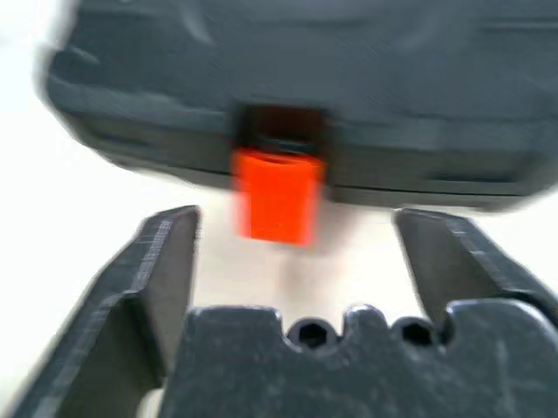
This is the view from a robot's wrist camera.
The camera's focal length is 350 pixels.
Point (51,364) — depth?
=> It's roughly 52 mm from the lens.
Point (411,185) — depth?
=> It's roughly 129 mm from the lens.
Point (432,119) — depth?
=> It's roughly 111 mm from the lens.
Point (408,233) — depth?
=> It's roughly 100 mm from the lens.
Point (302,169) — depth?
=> It's roughly 113 mm from the lens.
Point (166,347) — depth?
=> It's roughly 69 mm from the lens.
